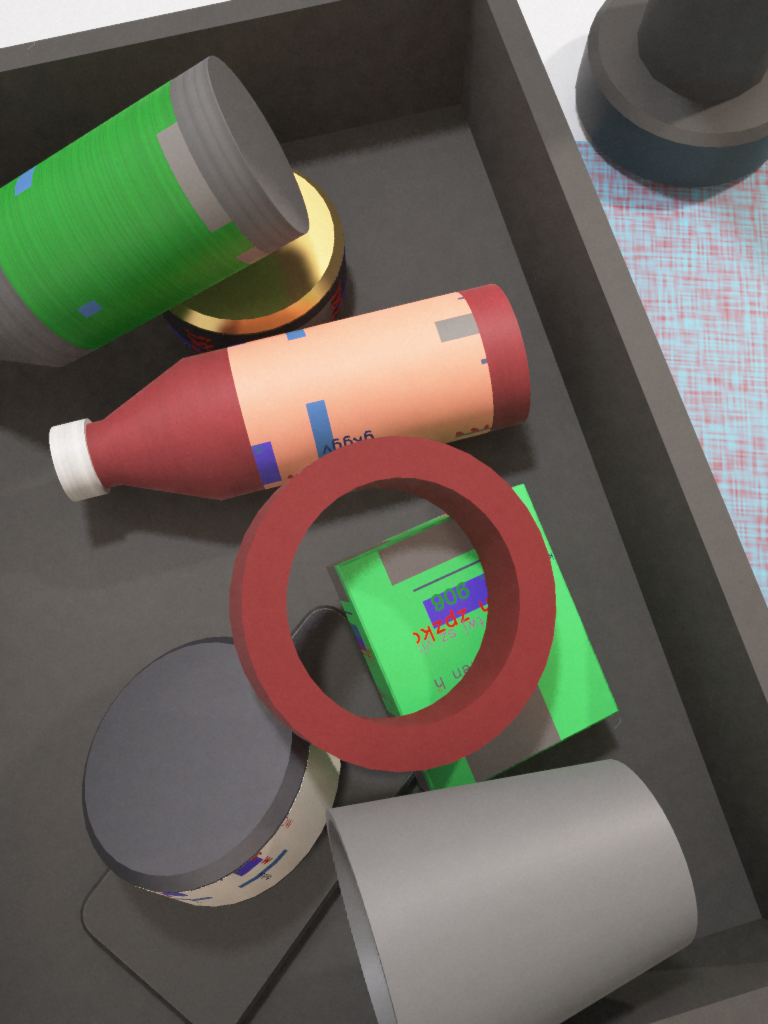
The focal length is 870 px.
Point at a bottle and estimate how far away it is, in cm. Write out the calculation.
Position in the image: (307, 400)
Edges: (55, 466), (524, 348)
Size in the image = √((524 − 55)² + (466 − 348)²) = 484 px
True size ≈ 18.0 cm
Distance from the camera = focal length × true size / size in the image = 870 × 18.0 / 484 = 32.4 cm
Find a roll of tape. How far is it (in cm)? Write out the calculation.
Position in the image: (507, 622)
Edges: (313, 743), (478, 460)
Size in the image = √((478 − 313)² + (743 − 460)²) = 328 px
True size ≈ 10.2 cm
Distance from the camera = focal length × true size / size in the image = 870 × 10.2 / 328 = 27.1 cm
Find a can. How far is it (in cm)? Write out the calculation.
Position in the image: (202, 782)
Edges: (119, 694), (281, 879)
Size in the image = √((281 − 119)² + (879 − 694)²) = 246 px
True size ≈ 8.5 cm
Distance from the camera = focal length × true size / size in the image = 870 × 8.5 / 246 = 30.1 cm
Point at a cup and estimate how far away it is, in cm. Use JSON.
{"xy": [511, 895], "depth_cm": 22.2}
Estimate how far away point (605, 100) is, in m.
0.393
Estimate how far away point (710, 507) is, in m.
0.287
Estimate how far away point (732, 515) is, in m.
0.365
